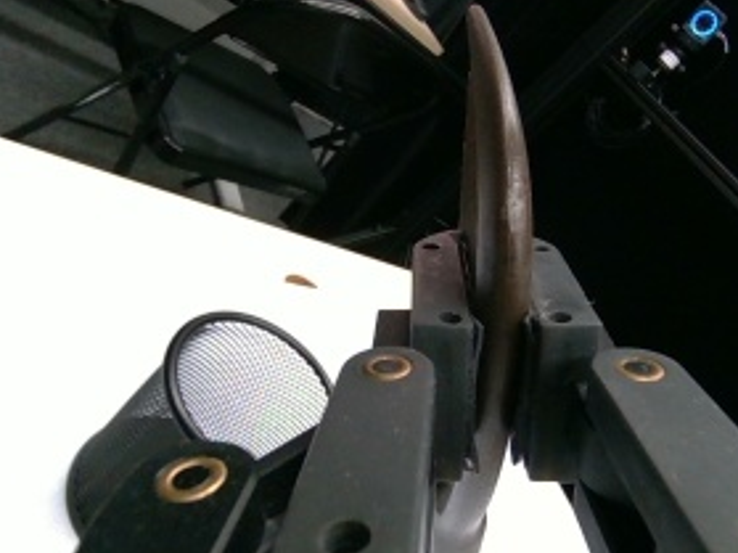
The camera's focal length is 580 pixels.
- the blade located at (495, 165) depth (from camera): 85 millimetres
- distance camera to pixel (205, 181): 1624 millimetres
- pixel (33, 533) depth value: 264 millimetres
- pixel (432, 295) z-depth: 94 millimetres
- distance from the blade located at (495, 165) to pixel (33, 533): 273 millimetres
